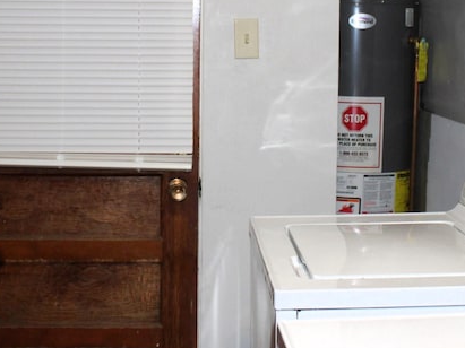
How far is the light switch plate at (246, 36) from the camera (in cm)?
279.3
